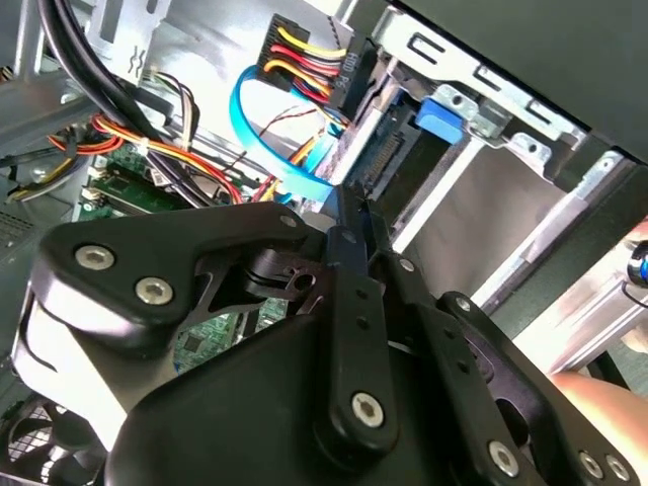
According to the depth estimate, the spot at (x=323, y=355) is 7.6cm from the camera.
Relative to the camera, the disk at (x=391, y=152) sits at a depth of 16.0cm.
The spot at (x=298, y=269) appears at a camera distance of 11.0cm.
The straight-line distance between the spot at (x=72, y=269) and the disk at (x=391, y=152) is 12.2cm.
